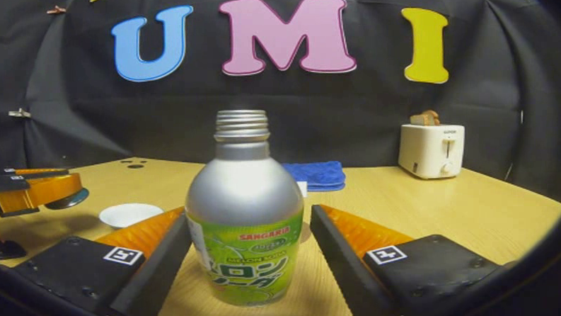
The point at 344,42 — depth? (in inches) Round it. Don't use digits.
twenty inches

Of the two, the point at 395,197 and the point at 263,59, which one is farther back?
the point at 263,59

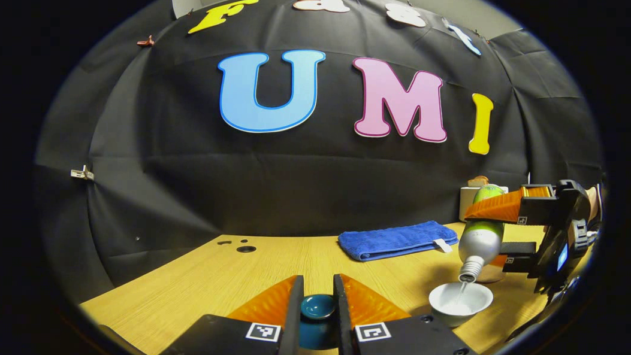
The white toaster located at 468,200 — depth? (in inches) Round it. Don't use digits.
twenty-four inches

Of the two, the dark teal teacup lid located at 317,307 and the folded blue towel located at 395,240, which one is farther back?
the folded blue towel

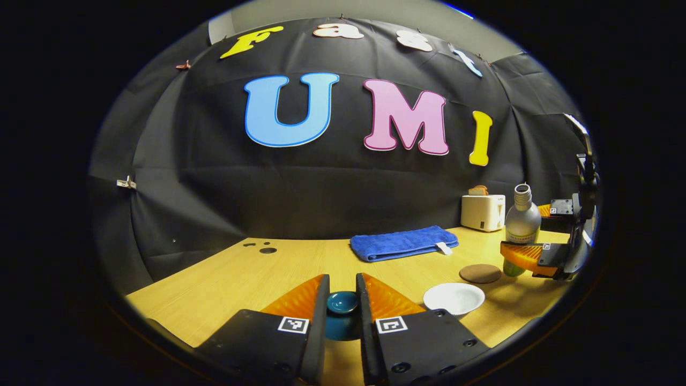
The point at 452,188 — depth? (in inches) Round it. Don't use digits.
twenty-five inches

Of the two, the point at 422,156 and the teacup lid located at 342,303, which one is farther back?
the point at 422,156

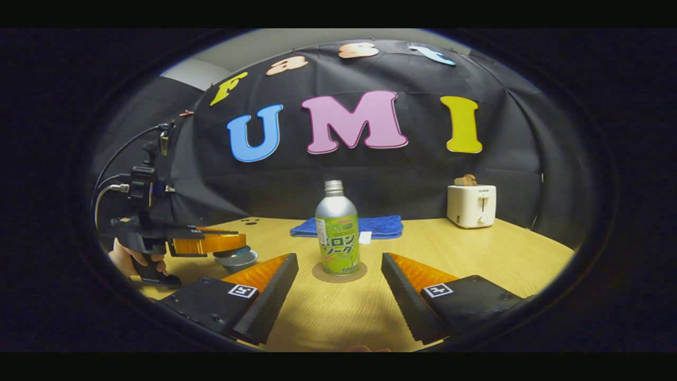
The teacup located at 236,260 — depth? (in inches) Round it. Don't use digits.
nine inches

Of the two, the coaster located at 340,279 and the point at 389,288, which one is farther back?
the coaster located at 340,279

